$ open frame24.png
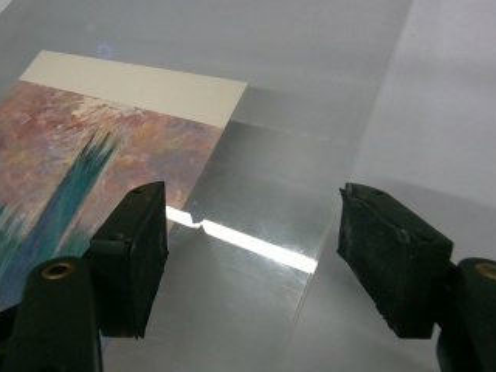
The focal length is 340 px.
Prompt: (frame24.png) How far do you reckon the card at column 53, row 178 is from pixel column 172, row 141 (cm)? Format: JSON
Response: {"estimate_cm": 5.3}

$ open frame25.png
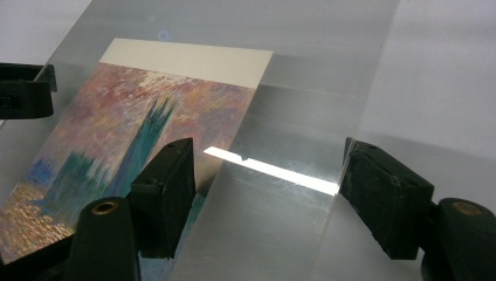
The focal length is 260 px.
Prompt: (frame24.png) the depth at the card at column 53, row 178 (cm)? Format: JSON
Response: {"estimate_cm": 13.2}

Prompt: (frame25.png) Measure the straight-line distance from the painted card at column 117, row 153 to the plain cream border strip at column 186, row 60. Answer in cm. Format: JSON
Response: {"estimate_cm": 6.3}

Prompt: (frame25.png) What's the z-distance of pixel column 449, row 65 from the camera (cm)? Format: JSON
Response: {"estimate_cm": 11.3}

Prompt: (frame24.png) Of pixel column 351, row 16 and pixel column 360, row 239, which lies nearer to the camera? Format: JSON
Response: {"estimate": "pixel column 360, row 239"}

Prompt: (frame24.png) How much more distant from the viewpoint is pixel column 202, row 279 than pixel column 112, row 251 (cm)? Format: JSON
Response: {"estimate_cm": 7.0}

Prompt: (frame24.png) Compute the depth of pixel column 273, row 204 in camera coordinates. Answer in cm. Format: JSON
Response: {"estimate_cm": 13.9}

